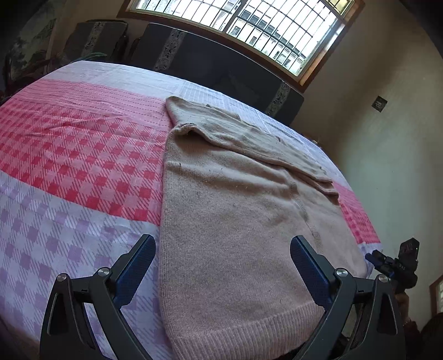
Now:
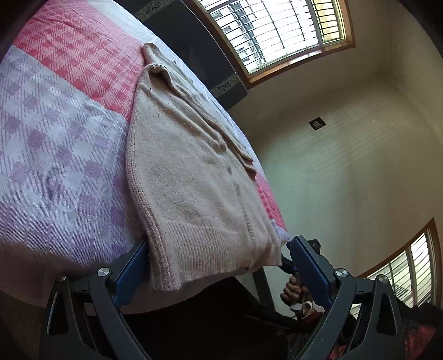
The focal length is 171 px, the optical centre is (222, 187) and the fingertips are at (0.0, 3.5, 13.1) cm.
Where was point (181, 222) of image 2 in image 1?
[235, 326]
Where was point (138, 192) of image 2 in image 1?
[173, 323]
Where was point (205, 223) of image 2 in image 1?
[268, 313]
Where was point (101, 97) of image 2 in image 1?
[121, 207]
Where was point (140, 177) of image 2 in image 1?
[176, 302]
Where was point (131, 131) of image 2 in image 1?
[160, 246]
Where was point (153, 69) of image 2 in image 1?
[179, 132]
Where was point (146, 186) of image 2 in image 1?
[187, 306]
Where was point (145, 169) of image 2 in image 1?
[186, 284]
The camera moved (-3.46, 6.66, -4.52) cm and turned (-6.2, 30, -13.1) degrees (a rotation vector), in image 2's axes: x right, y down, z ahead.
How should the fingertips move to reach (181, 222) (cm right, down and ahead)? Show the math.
Match in image 1: (235, 326)
Lens distortion: too large to triangulate
Depth by eye: about 15.0 cm
Right of the camera: about -3.7 cm
Down from the camera: about 3.2 cm
Offset = (right, down, depth) - fingertips = (-3.7, 3.2, 15.0) - (0.0, 3.5, 13.1) = (-3.7, -0.3, 1.9) cm
Between the fingers? no
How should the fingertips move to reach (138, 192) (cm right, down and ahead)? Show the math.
Match in image 1: (173, 323)
Lens distortion: too large to triangulate
Depth by eye: about 11.3 cm
Right of the camera: about -6.0 cm
Down from the camera: about 0.4 cm
Offset = (right, down, depth) - fingertips = (-6.0, 0.4, 11.3) - (0.0, 3.5, 13.1) = (-6.0, -3.1, -1.8) cm
Between the fingers? no
